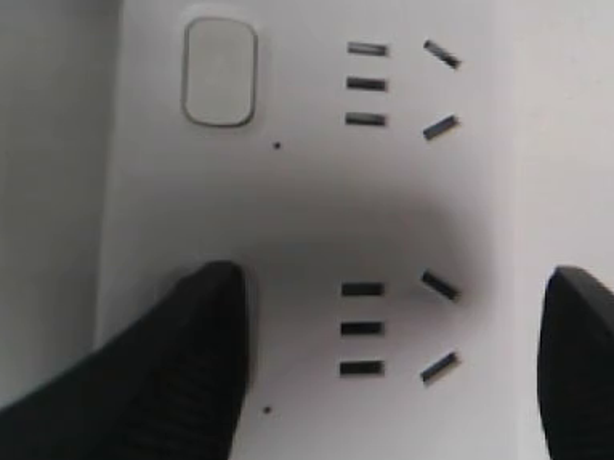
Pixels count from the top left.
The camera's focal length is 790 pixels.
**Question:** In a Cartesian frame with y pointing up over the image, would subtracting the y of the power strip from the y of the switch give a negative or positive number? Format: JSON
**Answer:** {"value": "positive"}

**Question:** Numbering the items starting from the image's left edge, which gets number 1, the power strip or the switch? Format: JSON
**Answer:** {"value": "the switch"}

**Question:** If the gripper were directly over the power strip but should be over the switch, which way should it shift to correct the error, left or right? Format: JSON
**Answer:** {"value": "left"}

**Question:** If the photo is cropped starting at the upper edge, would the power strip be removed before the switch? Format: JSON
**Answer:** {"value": "no"}

